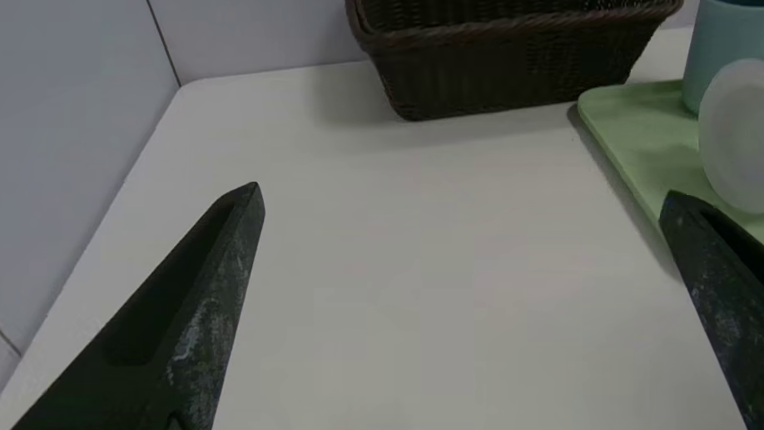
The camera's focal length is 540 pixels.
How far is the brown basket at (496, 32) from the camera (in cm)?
45.5
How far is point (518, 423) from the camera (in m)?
0.275
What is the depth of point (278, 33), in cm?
62.6
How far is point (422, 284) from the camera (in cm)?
35.8
